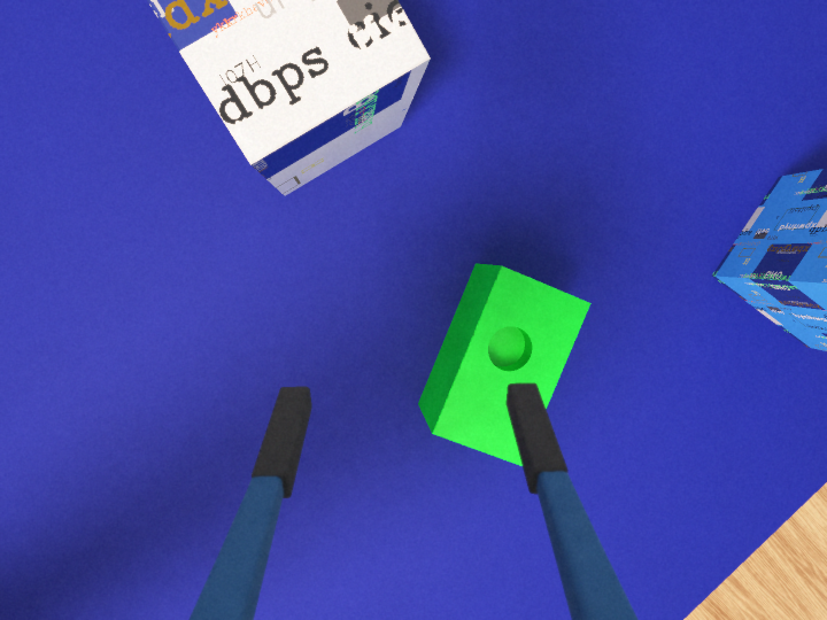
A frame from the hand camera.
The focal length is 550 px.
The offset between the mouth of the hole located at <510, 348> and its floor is 14 mm.
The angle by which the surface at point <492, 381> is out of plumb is 90°.
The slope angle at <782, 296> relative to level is 90°.
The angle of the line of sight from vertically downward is 9°.
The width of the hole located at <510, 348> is 27 mm.
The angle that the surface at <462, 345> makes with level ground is 89°.
